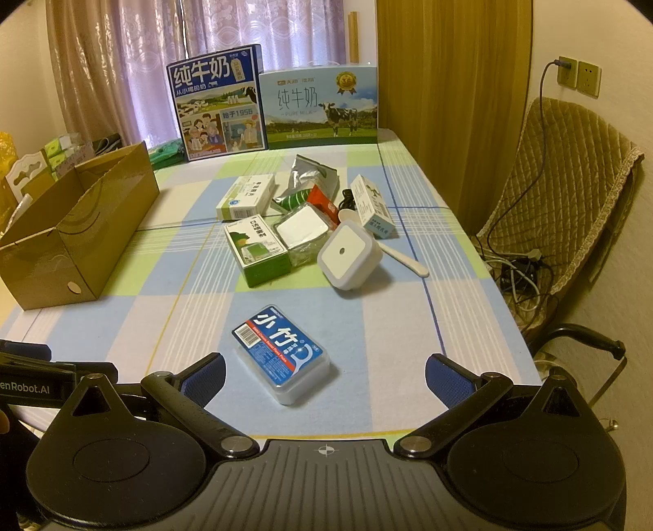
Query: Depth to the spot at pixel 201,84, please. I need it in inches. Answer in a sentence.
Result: The z-distance from the camera to the spot at pixel 201,84 is 22.5 in.
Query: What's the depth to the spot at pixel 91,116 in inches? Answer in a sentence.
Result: From the viewpoint of this photo, the spot at pixel 91,116 is 51.4 in away.
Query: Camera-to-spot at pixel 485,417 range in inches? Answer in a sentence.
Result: In this image, the depth of the spot at pixel 485,417 is roughly 2.6 in.
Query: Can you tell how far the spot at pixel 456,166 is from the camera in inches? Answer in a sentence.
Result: From the viewpoint of this photo, the spot at pixel 456,166 is 34.5 in away.
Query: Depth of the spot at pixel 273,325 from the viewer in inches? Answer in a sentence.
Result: The spot at pixel 273,325 appears at a camera distance of 10.4 in.
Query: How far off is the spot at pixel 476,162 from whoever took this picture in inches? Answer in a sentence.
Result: The spot at pixel 476,162 is at a depth of 34.0 in.
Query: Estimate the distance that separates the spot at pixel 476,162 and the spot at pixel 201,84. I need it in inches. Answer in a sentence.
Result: The real-world distance between the spot at pixel 476,162 and the spot at pixel 201,84 is approximately 33.3 in.
